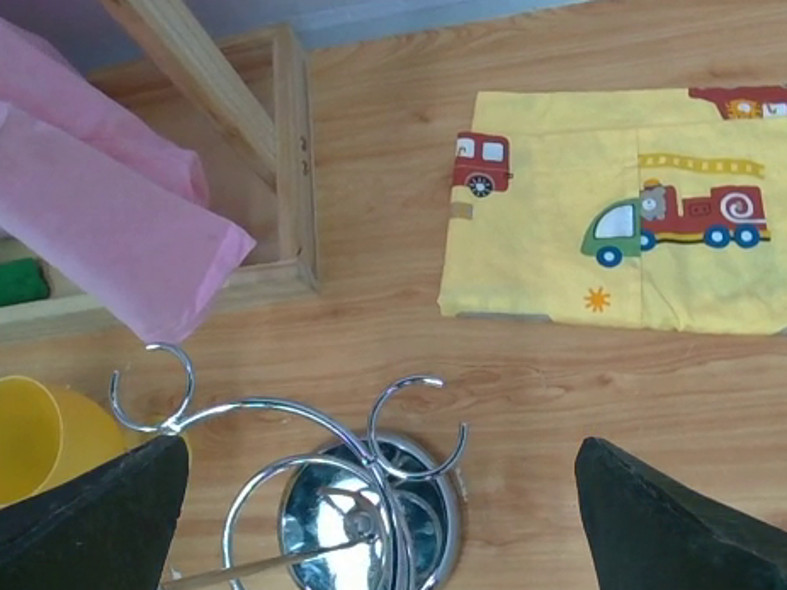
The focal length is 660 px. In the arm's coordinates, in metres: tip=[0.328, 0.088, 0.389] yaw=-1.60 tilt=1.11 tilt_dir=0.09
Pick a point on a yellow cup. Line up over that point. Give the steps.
Yellow cup: pixel (29, 434)
Spot straight below the gripper: (510, 505)
Offset right in the picture: about -0.331 m
Offset up in the picture: about 0.047 m
Picture right, in the arm's axes = (cos(yaw), sin(yaw)) = (cos(-1.60), sin(-1.60)) = (-0.029, -1.000)
Picture up, in the arm's axes = (-sin(yaw), cos(yaw)) = (1.000, -0.029)
Move = offset right * picture right + offset up * picture up = -0.331 * (-0.029, -1.000) + 0.047 * (1.000, -0.029) = (0.057, 0.330) m
Target = tip + move = (0.328, 0.088) + (0.057, 0.330) = (0.385, 0.418) m
Length of the move = sqrt(0.057^2 + 0.330^2) = 0.335 m
Lined up before the move (within 0.02 m)? 0.335 >= 0.02, so no
